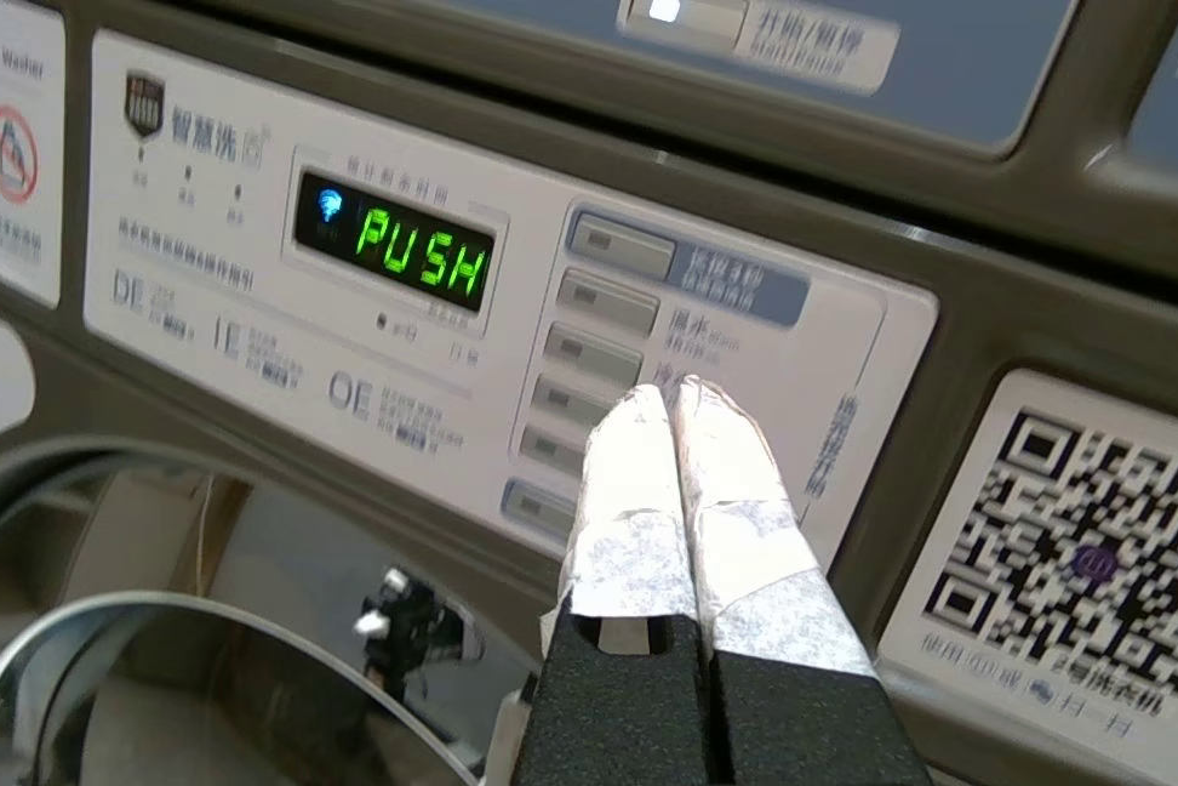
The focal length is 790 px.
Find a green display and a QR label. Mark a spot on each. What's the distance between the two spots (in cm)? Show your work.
Green display: pixel (423, 254), depth ≈ 23.2 cm
QR label: pixel (1102, 570), depth ≈ 19.2 cm
Gap in the image plane ≈ 19.7 cm
Depth gap = 23.2 − 19.2 = 4.0 cm
Total distance = √(gap in the image plane² + depth gap²) = √(19.7² + 4.0²) = 20.1 cm
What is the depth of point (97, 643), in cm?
40.1
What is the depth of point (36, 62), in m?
0.281
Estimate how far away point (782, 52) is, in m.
0.181
